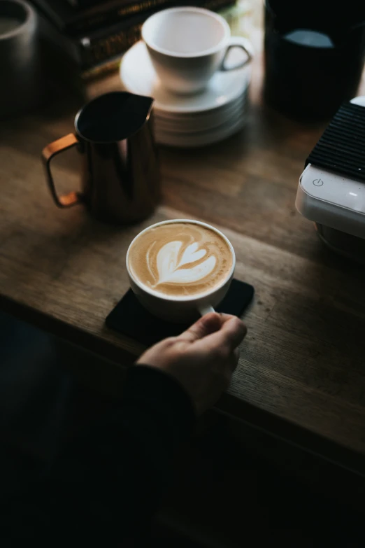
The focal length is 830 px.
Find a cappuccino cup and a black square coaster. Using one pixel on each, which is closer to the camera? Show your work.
Cappuccino cup: at (189, 47), depth ~ 95.7 cm
Black square coaster: at (161, 328), depth ~ 76.4 cm
Depths: 76.4 < 95.7
Closer: black square coaster
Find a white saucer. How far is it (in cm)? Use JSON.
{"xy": [181, 104], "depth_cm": 90.7}
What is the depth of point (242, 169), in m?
0.918
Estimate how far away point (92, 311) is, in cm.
78.7
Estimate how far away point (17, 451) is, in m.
1.065
